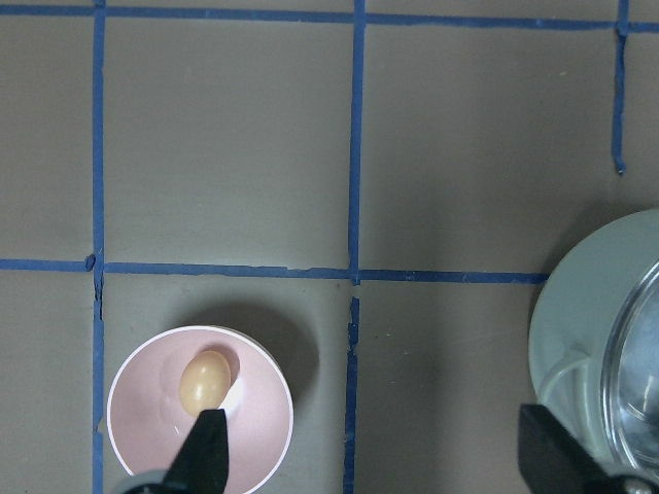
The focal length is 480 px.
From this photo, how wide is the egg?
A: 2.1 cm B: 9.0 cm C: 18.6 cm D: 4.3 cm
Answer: D
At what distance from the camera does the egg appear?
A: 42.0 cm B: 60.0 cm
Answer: A
